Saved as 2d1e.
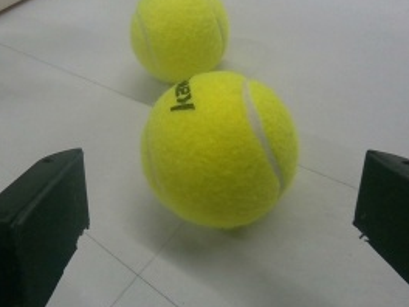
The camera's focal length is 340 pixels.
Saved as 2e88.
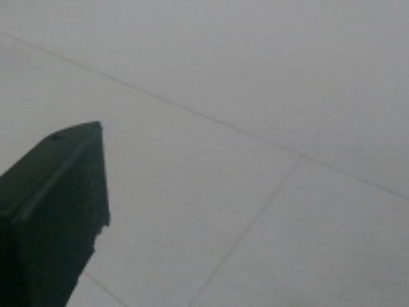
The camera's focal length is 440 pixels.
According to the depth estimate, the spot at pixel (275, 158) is 198 mm from the camera.
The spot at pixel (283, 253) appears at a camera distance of 167 mm.
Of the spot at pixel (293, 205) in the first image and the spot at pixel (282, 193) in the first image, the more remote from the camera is the spot at pixel (293, 205) in the first image.
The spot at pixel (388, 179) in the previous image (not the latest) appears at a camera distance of 88 mm.
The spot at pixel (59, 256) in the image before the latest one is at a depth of 76 mm.
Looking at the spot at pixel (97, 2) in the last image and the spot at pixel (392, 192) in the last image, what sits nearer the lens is the spot at pixel (392, 192) in the last image.
